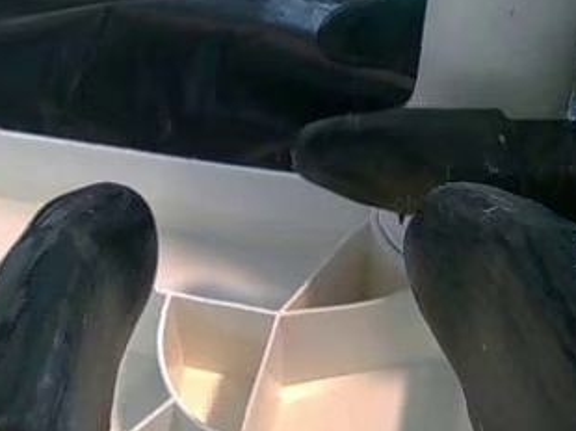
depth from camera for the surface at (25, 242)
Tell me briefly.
81 mm, roughly.
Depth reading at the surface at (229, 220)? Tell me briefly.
Roughly 242 mm from the viewpoint.
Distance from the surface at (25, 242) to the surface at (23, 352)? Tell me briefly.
Approximately 19 mm.
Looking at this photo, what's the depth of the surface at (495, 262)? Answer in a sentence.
It's roughly 82 mm from the lens.
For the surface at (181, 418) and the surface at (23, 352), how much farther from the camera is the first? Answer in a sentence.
Depth difference is 121 mm.
